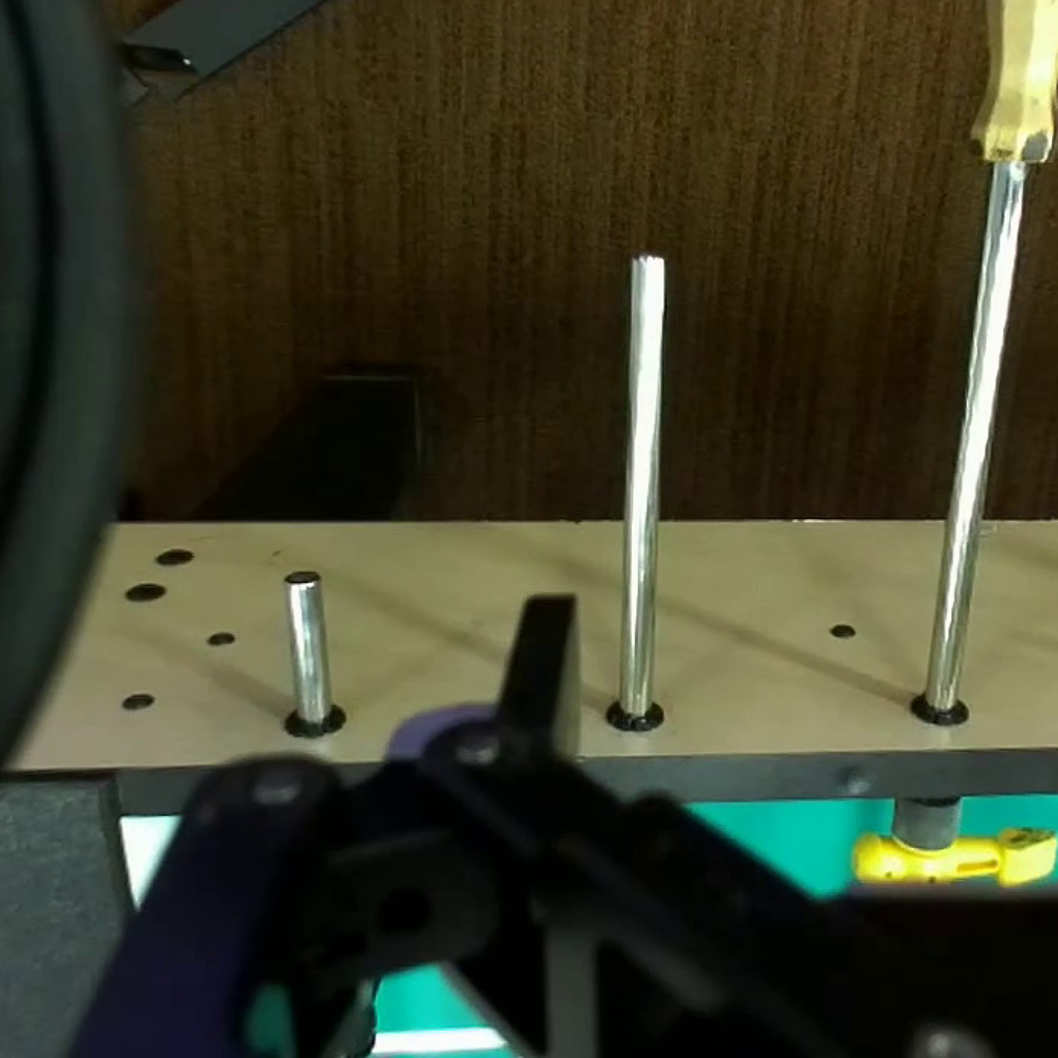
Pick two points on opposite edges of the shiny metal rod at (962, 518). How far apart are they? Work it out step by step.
Actual span ≈ 25.4 cm
Opposite edges: (940, 721), (1002, 163)
Span in the image = √((1002 - 940)² + (721 - 163)²) = 561 px
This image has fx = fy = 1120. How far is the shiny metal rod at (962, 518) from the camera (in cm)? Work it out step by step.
Distance from the camera = focal length · actual span / span in the image = 1120 · 25.4 / 561 = 50.7 cm
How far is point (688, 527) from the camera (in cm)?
75.0
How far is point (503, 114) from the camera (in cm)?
120.7
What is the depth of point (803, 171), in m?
1.26
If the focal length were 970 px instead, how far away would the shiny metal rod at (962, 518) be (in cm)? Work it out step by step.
Distance from the camera = focal length · actual span / span in the image = 970 · 25.4 / 561 = 43.9 cm
